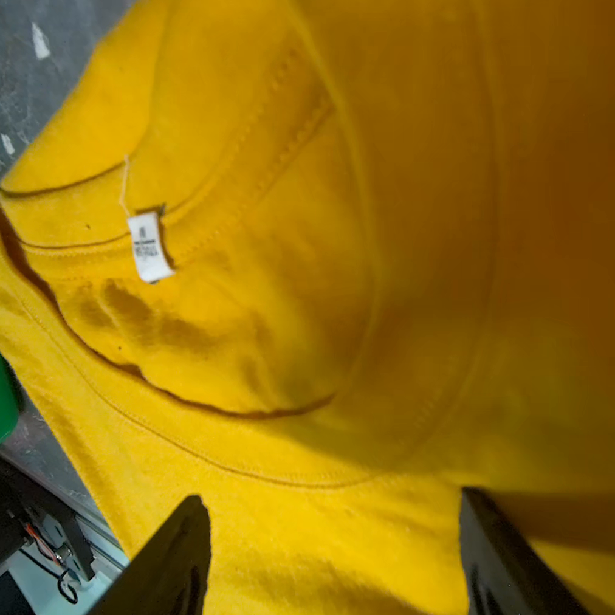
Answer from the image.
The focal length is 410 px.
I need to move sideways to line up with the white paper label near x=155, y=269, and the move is 5 centimetres to the left.
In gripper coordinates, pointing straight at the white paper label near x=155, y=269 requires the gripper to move up.
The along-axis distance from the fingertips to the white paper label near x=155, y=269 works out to 3 centimetres.
